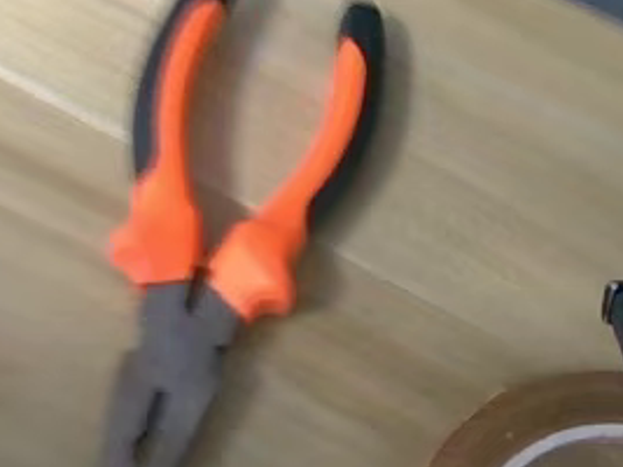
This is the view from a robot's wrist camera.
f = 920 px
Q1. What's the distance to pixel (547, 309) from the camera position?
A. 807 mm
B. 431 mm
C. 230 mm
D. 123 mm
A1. C

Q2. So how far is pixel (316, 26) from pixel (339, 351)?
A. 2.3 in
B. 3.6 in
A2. B

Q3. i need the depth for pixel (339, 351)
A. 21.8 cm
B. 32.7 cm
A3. A

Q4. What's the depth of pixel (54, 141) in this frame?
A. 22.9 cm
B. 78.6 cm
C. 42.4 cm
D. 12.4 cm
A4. A

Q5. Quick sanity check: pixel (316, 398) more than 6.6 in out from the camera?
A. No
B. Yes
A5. B

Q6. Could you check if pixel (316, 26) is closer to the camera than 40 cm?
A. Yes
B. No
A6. A

